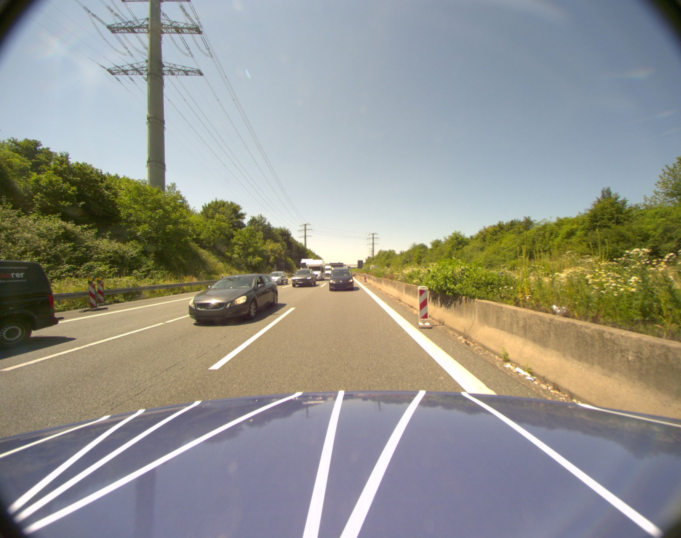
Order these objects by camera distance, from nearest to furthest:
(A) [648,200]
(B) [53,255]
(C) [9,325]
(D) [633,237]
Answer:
(C) [9,325] → (B) [53,255] → (D) [633,237] → (A) [648,200]

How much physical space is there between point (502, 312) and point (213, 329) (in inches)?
287

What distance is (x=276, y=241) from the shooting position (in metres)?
66.7

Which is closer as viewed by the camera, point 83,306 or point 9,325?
point 9,325

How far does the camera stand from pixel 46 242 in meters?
14.1

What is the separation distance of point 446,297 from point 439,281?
1.54 feet

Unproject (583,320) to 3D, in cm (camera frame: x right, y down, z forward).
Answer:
(323, 66, 320)

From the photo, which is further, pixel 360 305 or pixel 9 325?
pixel 360 305

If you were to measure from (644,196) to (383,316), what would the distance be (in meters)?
46.0

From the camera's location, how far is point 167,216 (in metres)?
22.8

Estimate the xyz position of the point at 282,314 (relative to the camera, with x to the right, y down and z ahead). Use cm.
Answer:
(-227, 162, 908)

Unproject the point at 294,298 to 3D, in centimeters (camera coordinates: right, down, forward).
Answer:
(-270, 156, 1381)

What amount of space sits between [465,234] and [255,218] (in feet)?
192

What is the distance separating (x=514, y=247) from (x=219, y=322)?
139ft

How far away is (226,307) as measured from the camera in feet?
22.1

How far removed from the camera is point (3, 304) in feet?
16.5

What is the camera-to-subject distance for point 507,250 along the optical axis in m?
38.3

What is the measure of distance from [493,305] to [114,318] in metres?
12.7

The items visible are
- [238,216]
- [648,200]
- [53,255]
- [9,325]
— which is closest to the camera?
[9,325]

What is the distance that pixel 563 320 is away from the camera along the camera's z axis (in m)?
3.48

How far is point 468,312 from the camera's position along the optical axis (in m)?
5.12

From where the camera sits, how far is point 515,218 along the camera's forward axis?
4342 cm

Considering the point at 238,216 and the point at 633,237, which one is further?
the point at 238,216
